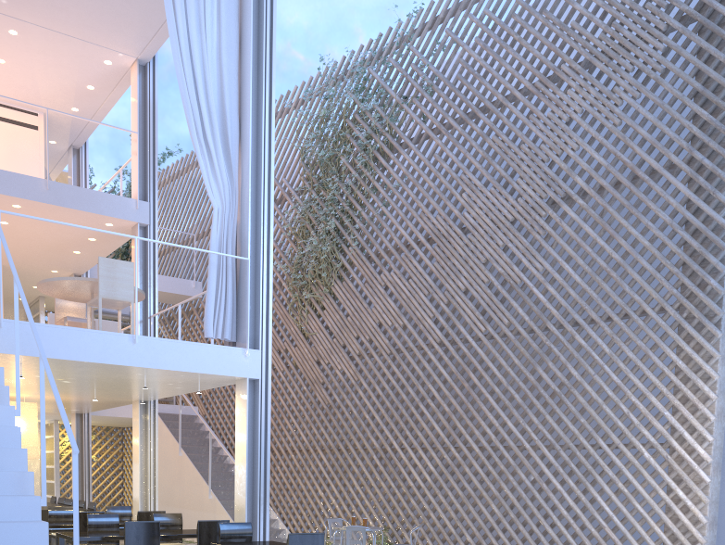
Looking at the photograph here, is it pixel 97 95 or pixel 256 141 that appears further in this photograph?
pixel 97 95

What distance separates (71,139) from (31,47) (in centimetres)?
156

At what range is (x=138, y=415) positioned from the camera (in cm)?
591

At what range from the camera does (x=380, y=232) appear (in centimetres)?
657

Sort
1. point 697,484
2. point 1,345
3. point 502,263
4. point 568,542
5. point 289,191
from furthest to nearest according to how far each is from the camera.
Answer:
point 289,191 > point 502,263 > point 568,542 > point 697,484 > point 1,345

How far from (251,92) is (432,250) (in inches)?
73.2

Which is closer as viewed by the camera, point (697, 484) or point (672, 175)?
point (697, 484)

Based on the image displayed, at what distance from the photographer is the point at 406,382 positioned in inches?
237

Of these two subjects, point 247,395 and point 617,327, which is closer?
point 247,395

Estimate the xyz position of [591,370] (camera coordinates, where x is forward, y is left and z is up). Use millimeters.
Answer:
(4844, -1409, -583)

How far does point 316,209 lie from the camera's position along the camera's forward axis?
23.4 ft

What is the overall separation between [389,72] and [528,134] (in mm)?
1617

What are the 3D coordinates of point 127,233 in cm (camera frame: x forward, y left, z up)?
(651, 187, 29)

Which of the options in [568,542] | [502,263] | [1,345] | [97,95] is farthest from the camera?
[97,95]

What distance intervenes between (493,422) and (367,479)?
4.66 feet

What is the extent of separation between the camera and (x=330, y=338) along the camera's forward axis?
681 cm

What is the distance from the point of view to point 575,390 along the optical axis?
4891 millimetres

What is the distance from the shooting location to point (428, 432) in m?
5.73

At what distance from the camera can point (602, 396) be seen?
6.04 meters

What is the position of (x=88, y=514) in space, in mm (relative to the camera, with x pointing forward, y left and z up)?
(4309, 1633, -1360)

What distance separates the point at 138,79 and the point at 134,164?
0.59m

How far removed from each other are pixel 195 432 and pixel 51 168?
9.95ft

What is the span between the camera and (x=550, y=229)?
532cm
